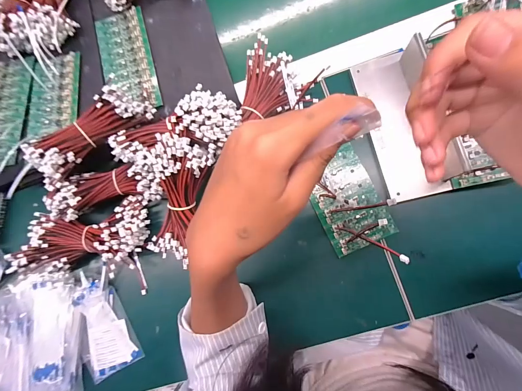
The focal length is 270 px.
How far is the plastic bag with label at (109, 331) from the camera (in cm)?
39.2
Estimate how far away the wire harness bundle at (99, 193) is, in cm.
37.9
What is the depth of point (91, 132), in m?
0.340
